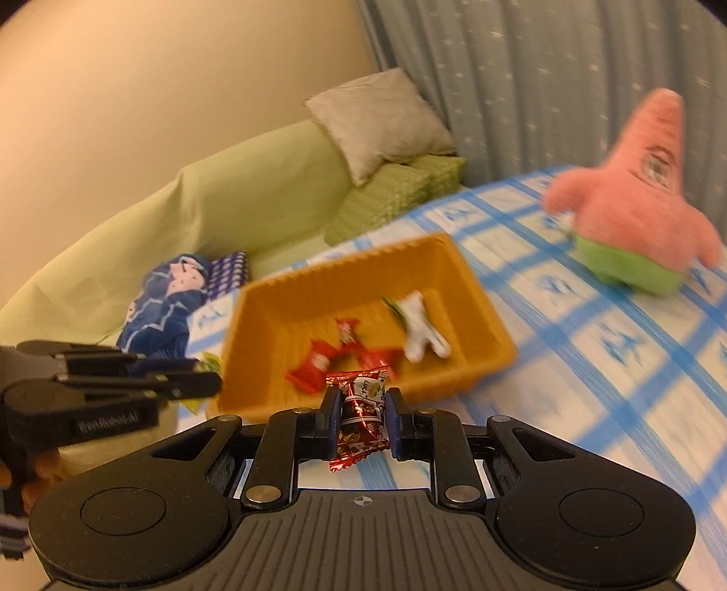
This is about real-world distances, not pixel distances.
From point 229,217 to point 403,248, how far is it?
101.1 centimetres

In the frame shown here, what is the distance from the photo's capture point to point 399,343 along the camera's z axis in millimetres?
377

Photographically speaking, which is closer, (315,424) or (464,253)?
(315,424)

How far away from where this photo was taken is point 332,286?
1.393 feet

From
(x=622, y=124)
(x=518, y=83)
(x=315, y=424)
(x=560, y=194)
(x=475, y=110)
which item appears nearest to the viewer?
(x=315, y=424)

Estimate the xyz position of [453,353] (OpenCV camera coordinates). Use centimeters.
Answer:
(9.5, 4.0, 34.5)

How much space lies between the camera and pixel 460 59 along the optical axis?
2.779 feet

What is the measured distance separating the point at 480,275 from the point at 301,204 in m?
1.00

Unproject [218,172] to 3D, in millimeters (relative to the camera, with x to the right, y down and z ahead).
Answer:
(-541, -534, 1118)

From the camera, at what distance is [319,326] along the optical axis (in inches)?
17.04

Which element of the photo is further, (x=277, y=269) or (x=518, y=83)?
(x=277, y=269)

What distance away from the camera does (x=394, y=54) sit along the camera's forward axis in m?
1.13

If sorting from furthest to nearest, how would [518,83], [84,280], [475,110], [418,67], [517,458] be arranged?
[84,280] → [418,67] → [475,110] → [518,83] → [517,458]

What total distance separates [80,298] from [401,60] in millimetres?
1772

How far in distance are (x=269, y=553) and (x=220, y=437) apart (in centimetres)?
4.3

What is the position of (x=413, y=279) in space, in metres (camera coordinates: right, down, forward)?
(0.064, -0.044, 0.422)

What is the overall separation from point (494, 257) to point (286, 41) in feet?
4.57

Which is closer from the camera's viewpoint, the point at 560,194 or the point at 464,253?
the point at 560,194

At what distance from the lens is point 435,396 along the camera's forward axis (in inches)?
11.90

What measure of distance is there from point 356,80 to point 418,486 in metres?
1.35

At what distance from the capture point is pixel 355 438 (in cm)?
12.7

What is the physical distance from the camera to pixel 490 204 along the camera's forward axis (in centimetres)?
55.6

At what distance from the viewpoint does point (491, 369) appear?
246 mm
